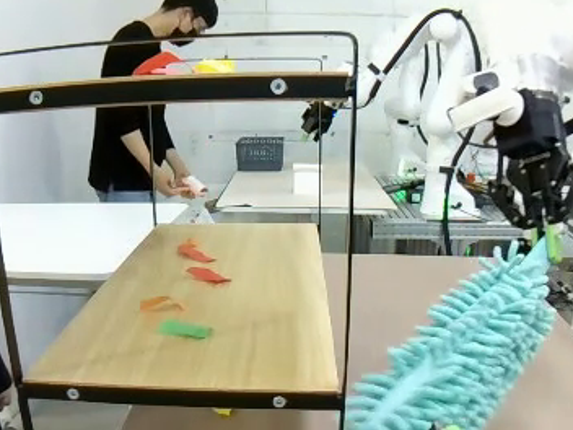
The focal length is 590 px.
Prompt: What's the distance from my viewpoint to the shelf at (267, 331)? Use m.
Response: 0.41

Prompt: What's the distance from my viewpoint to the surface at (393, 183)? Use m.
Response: 2.61

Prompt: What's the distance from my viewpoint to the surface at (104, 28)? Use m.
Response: 3.26

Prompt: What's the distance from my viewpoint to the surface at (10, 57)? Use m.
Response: 2.04

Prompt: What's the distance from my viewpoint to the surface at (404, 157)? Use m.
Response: 2.74

